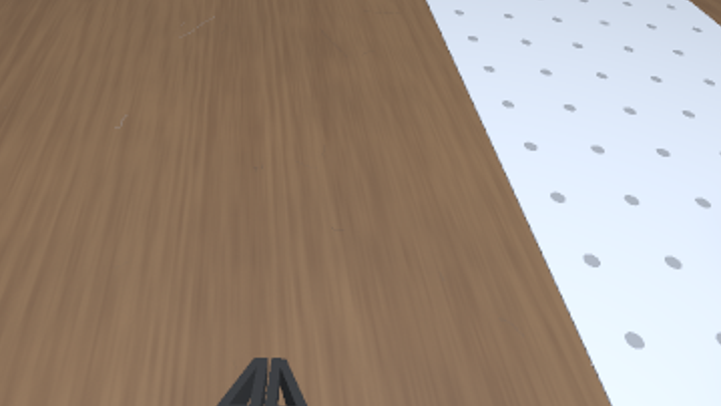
Q1. Depth comparison between pixel x=410, y=390 and pixel x=593, y=95: which is farther?
A1. pixel x=593, y=95

Q2. the camera and pixel x=45, y=173 more than 0.12 m apart? (Y/N)
A2. Y

Q3. How much is the distance from pixel x=617, y=75 to pixel x=45, y=173 (meters)?
A3. 0.347 m

Q4. I want to know how far pixel x=378, y=328 is from the camera. Answer in meters.
A4. 0.200 m

Q5. Say the depth of pixel x=286, y=141. Answer in meters.
A5. 0.266 m

Q6. Looking at this photo, what's the depth of pixel x=25, y=137 (meters)?
A6. 0.237 m

